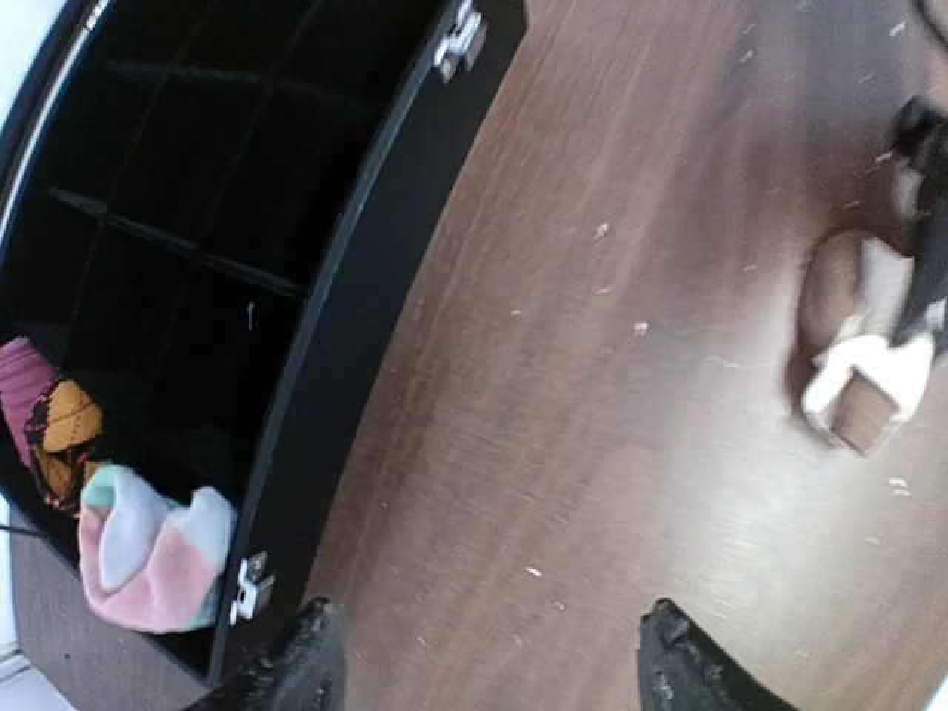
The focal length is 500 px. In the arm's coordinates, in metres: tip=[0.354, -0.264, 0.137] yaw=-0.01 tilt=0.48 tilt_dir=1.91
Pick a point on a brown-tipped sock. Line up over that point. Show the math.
Brown-tipped sock: at (864, 414)
Where the gripper would land: (543, 496)
Offset right in the image ≈ 0.143 m
Offset up in the image ≈ 0.037 m
Image right, in the arm's axes = (cos(yaw), sin(yaw)) = (cos(-0.01), sin(-0.01)) = (1.000, -0.010)
Image up, in the arm's axes = (-sin(yaw), cos(yaw)) = (0.010, 1.000)
Move = offset right · image right + offset up · image up = 0.143 · (1.000, -0.010) + 0.037 · (0.010, 1.000) = (0.143, 0.036) m
New position = tip + move = (0.354, -0.264) + (0.143, 0.036) = (0.497, -0.228) m
Length of the move = √(0.143² + 0.036²) = 0.147 m
Lined up before moving (within 0.02 m)? 0.147 ≥ 0.02, so no
